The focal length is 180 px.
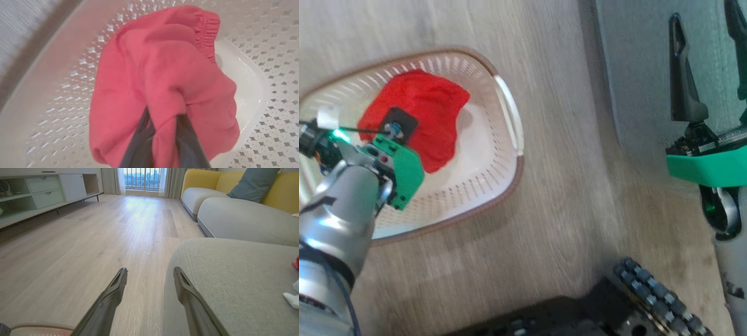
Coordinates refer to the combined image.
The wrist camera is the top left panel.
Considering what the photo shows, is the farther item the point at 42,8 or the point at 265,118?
the point at 42,8

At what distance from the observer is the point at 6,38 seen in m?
0.280

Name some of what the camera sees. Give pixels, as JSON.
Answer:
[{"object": "red clothing", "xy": [158, 69]}]

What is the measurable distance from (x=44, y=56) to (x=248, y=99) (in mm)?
297

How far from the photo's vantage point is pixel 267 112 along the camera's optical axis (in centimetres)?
21.1

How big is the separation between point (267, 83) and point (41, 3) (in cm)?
33.9

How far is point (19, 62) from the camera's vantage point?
27.6cm

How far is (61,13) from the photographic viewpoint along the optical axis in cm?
27.5

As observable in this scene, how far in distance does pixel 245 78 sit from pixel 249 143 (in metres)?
0.085

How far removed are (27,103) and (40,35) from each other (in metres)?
0.100

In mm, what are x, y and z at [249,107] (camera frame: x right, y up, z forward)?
(135, -32, 226)

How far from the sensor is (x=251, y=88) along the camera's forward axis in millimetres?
222

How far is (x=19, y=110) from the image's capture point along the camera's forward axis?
271 millimetres

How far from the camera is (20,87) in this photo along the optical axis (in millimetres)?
274

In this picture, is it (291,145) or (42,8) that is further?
(42,8)

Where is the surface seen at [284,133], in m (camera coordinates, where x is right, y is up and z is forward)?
(0.149, -0.055, 0.177)

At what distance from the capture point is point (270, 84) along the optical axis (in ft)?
0.648
